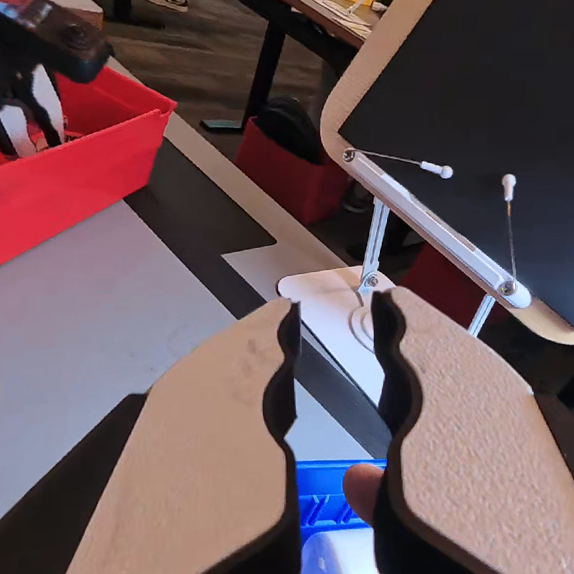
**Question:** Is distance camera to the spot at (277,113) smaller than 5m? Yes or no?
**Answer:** Yes.

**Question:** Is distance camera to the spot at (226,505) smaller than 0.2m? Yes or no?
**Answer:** Yes.

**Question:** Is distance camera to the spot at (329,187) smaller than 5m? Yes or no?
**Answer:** Yes.

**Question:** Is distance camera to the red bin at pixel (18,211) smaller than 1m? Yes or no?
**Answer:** Yes.

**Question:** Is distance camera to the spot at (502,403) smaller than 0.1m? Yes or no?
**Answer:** Yes.

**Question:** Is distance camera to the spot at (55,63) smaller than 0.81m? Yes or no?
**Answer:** Yes.

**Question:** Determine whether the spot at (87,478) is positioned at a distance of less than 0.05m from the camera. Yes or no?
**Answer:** No.

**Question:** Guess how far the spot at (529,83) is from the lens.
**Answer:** Around 0.419m.

